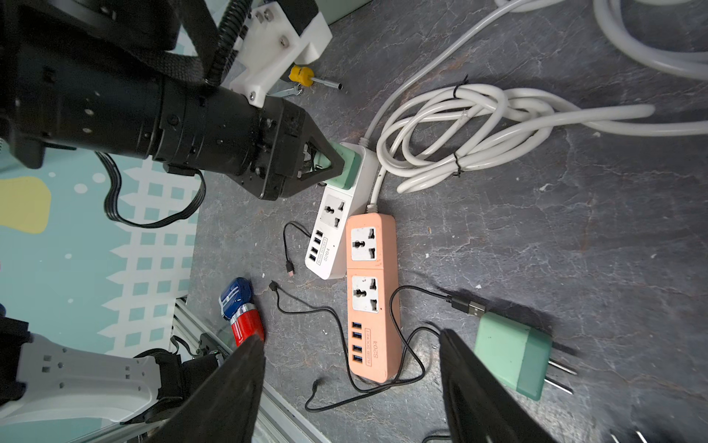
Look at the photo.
Which one's nearer to the gripper jaws — the white plastic power strip @ (331, 230) or the orange plastic power strip @ (372, 292)?
The orange plastic power strip.
